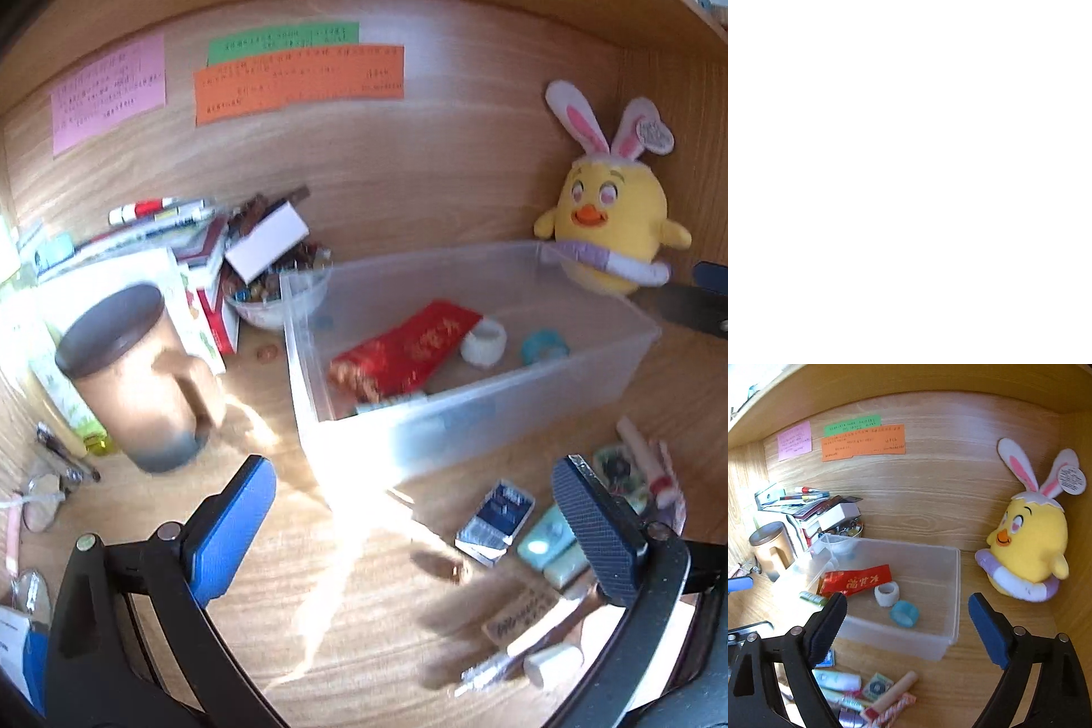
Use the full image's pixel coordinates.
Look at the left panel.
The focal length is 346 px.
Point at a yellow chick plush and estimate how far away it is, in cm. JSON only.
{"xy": [611, 223], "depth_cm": 31.2}
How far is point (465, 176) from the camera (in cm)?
36.3
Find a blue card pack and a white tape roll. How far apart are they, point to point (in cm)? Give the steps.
Blue card pack: at (496, 518), depth: about 18.5 cm
White tape roll: at (485, 340), depth: about 27.4 cm
Difference in the image plane: about 10.9 cm
Depth difference = 27.4 - 18.5 = 8.9 cm
Total distance = sqrt(difference in the image plane^2 + depth difference^2) = sqrt(10.9^2 + 8.9^2) = 14.1 cm
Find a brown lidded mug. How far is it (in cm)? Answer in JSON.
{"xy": [134, 376], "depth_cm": 14.8}
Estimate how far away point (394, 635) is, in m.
0.139
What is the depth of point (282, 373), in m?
0.283
